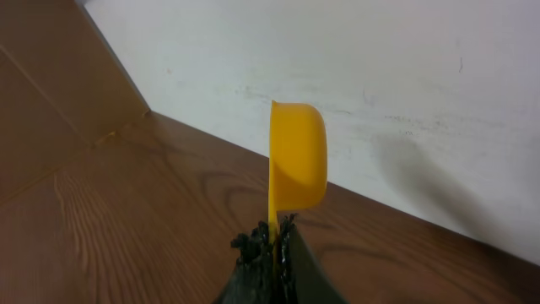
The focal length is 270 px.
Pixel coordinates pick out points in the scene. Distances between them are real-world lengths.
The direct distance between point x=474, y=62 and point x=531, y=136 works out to 69 millimetres.
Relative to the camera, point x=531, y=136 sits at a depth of 200 millimetres.
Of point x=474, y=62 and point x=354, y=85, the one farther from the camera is point x=354, y=85.
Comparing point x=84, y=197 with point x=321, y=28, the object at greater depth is point x=84, y=197.
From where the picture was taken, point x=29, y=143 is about 755 millimetres away.
